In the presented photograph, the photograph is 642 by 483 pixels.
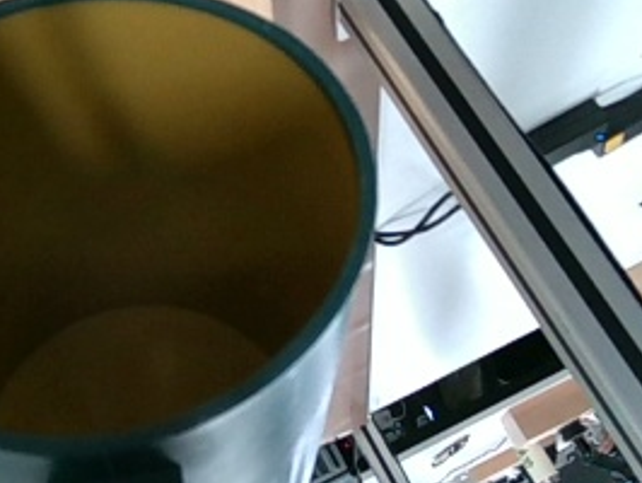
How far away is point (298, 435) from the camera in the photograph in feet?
0.442

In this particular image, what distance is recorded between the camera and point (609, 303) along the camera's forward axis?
506mm

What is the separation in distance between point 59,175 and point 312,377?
0.068m

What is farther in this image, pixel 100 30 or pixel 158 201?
pixel 158 201

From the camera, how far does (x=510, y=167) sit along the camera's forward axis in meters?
0.540

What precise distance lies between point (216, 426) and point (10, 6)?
2.89 inches

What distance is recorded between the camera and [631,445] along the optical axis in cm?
48.8

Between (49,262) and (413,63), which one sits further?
(413,63)

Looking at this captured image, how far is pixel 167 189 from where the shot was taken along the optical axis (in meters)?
0.173

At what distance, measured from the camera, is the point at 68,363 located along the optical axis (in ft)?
0.633

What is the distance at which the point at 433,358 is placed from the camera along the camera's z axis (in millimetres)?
1601

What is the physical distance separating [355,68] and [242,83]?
569mm

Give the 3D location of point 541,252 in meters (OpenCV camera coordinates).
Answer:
(0.117, 0.007, 0.519)

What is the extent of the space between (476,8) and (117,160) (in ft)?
2.009

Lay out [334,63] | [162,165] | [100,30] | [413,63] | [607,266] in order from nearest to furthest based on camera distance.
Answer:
1. [100,30]
2. [162,165]
3. [607,266]
4. [413,63]
5. [334,63]

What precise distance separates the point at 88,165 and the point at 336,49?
52.5 centimetres

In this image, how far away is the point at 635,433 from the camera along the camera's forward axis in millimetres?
482

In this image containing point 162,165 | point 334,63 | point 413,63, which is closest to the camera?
point 162,165

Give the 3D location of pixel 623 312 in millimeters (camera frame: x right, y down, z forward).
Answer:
(155, 38, 503)

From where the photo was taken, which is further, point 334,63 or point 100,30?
point 334,63

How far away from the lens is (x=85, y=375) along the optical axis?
0.630 feet

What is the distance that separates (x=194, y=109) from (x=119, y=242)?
0.038m

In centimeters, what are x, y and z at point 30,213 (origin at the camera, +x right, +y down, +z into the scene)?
(-5.3, -0.5, 16.7)
